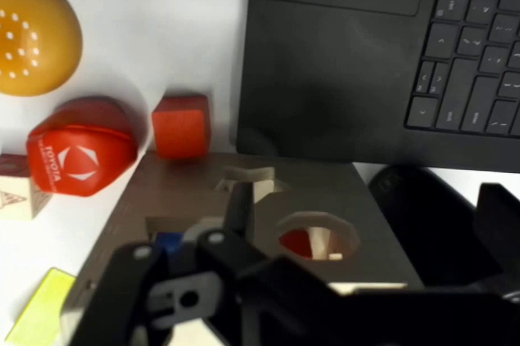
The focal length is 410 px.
* **breadth of the red block @ <181, 114>:** 3 cm
* **range to the orange dome:** 22 cm
* **Euclidean the orange dome @ <11, 33>–the red block @ <181, 114>:** 10 cm
